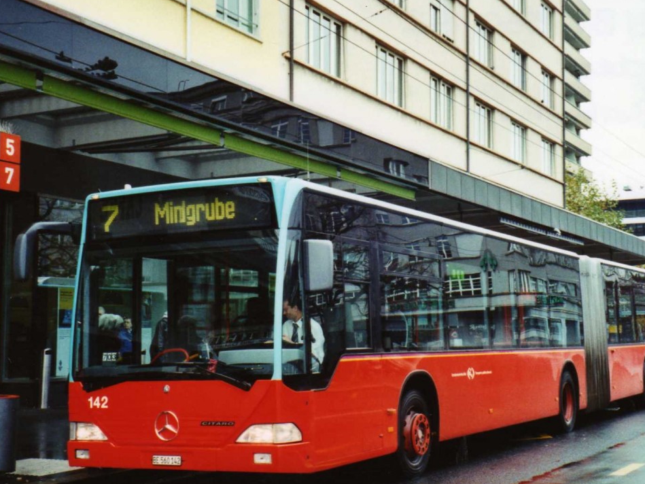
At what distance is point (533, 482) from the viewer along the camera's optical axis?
9.47 meters

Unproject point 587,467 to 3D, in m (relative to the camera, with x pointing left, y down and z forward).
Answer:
(-2.94, 2.50, 10.46)

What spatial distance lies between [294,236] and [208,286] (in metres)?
0.87

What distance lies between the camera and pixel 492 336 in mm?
12160

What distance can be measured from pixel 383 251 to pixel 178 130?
4.60m

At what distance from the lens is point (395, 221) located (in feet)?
32.7

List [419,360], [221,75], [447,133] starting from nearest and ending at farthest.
1. [419,360]
2. [221,75]
3. [447,133]

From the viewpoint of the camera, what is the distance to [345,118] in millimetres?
22542

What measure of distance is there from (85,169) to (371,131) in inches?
358

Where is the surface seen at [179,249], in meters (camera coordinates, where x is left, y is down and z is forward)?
(1.26, 0.07, 8.41)

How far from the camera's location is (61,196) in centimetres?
1652

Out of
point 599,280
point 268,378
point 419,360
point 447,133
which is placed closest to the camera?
point 268,378

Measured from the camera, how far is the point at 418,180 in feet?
63.2

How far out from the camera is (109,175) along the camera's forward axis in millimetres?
16795

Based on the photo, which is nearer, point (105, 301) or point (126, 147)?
point (105, 301)

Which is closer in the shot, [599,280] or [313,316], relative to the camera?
[313,316]

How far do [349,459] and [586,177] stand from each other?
2524 inches

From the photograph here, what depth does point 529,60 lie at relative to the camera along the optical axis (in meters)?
36.0

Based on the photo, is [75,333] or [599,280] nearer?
[75,333]

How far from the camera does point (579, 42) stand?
74973 millimetres

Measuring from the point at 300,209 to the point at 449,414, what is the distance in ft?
12.2

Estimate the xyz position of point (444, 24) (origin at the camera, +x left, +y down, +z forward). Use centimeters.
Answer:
(-370, -659, 2870)

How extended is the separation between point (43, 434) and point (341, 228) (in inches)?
248
